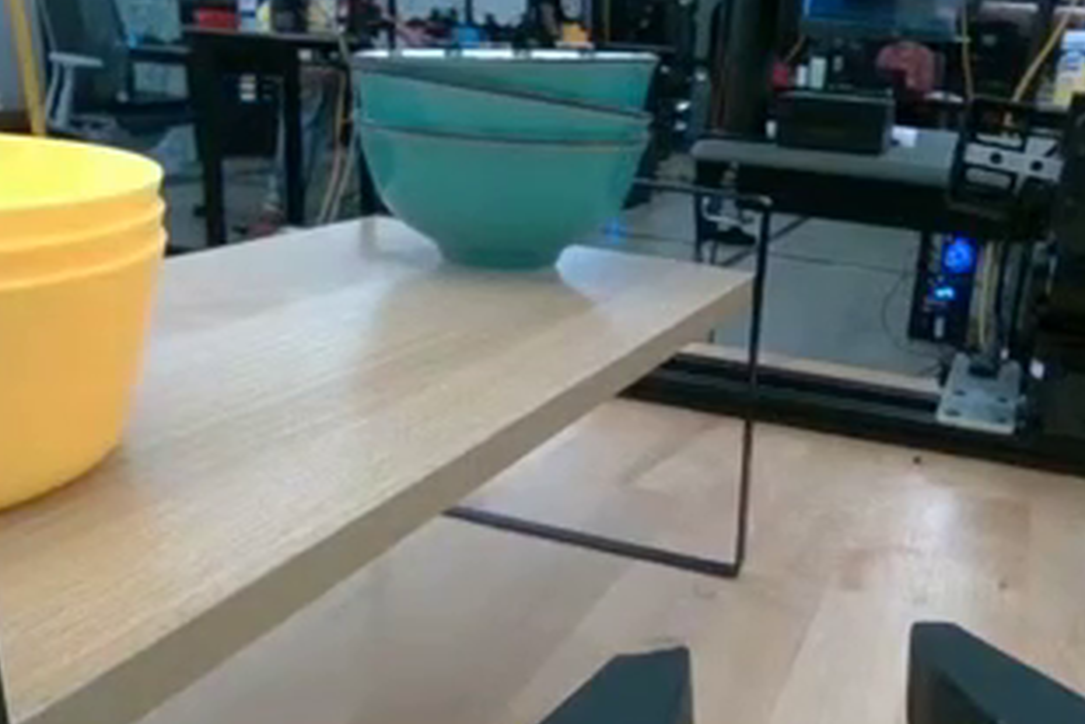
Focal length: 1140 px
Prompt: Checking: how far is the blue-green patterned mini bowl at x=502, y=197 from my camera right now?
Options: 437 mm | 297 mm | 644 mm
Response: 437 mm

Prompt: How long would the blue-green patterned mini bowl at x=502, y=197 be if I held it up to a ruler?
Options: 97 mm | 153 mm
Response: 97 mm

